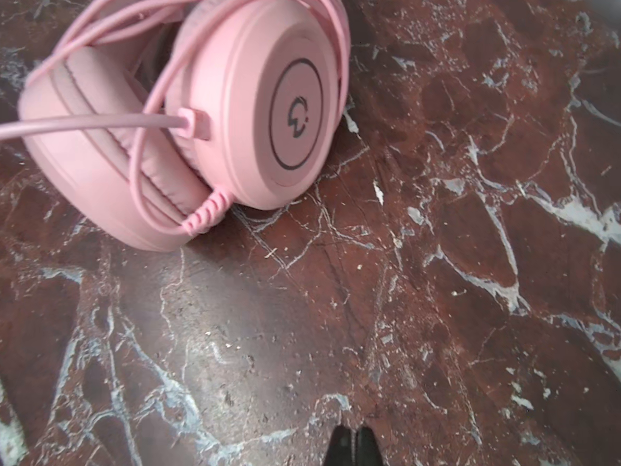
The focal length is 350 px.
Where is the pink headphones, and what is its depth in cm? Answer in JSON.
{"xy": [249, 88], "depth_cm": 14.6}
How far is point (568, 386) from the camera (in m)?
0.20
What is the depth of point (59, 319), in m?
0.23
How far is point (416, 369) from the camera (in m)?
0.21
